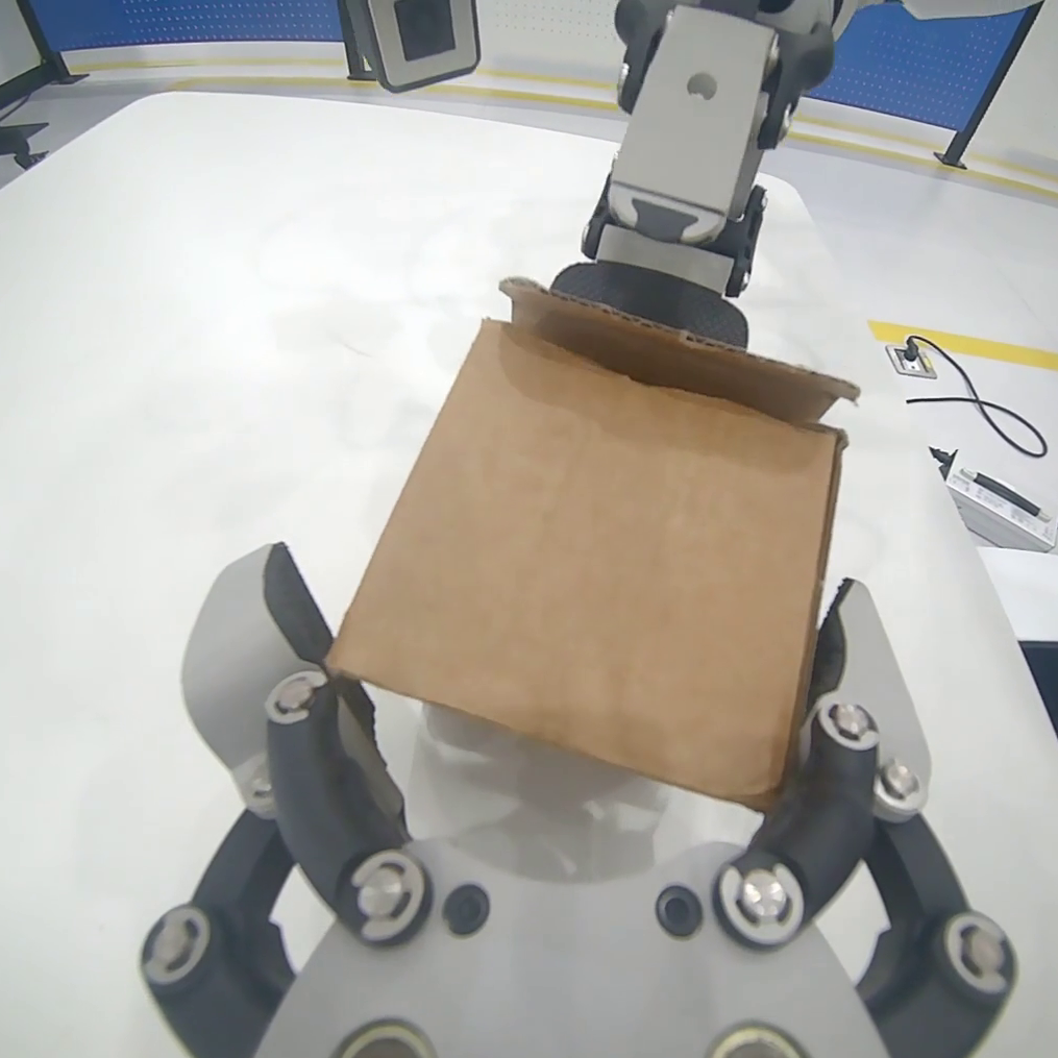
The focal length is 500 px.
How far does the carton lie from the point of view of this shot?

9.5 cm

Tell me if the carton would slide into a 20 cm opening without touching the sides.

yep

